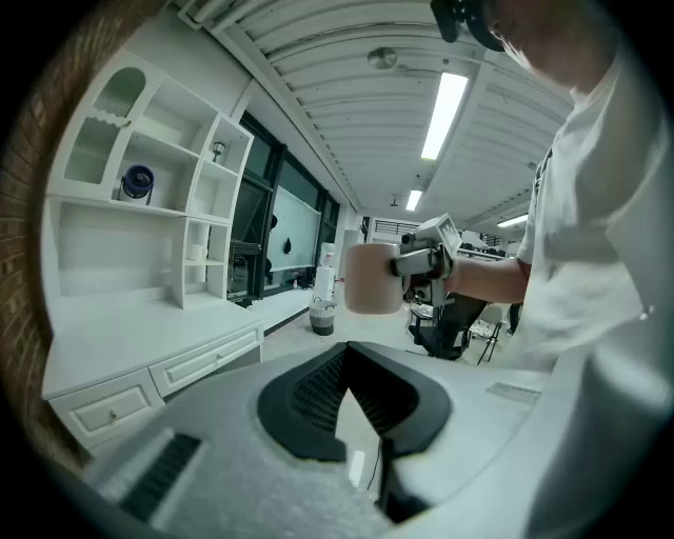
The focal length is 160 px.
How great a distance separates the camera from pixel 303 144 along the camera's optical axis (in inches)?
77.25

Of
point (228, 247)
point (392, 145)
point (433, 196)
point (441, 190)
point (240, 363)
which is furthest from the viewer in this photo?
point (433, 196)

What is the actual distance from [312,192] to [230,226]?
107.17 inches

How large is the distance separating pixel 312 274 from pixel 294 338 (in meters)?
1.784

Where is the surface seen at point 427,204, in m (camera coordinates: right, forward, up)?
(2.327, 3.830, 1.708)

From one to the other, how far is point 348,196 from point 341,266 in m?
1.875

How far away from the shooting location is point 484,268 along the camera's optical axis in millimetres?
262

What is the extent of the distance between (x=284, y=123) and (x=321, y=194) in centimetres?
208.2

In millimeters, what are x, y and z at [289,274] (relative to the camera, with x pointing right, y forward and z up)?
(-978, 2929, -121)

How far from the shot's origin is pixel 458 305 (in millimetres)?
1174

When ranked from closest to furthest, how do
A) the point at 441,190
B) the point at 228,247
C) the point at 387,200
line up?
the point at 228,247, the point at 441,190, the point at 387,200

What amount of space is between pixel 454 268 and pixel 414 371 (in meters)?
0.265

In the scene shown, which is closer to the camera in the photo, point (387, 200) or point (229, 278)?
point (229, 278)

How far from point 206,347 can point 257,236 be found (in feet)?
5.596

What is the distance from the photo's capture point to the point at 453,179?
7.699ft

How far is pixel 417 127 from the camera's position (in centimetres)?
151.9

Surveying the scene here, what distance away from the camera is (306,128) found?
1741 millimetres

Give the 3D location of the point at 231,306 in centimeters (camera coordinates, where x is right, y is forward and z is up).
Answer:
(-68.6, 86.8, -24.5)

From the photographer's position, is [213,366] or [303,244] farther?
[303,244]

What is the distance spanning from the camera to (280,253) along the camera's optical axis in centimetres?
247.9

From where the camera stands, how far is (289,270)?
2.905 meters

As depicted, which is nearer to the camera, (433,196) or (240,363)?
(240,363)

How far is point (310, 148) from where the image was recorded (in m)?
2.070
